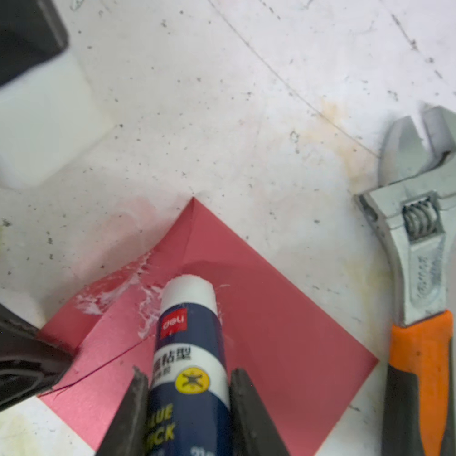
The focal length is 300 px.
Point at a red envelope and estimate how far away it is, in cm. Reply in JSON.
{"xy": [308, 365], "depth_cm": 13.9}
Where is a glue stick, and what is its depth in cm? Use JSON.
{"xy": [187, 435], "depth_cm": 7.1}
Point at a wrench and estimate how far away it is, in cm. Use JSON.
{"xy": [432, 184], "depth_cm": 13.0}
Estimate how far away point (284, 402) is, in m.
0.14
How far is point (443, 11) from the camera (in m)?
0.15
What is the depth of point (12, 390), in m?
0.12
